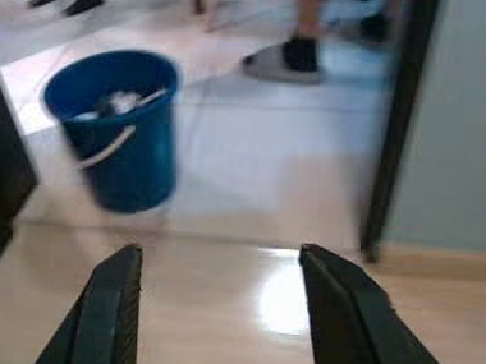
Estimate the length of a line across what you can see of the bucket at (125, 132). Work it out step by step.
Actual span ≈ 23.5 cm
Edges: (62, 132), (174, 132)
Apparent span = 174 - 62 = 112 px
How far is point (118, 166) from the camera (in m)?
1.085
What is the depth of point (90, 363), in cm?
7.4
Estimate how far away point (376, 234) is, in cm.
96.6
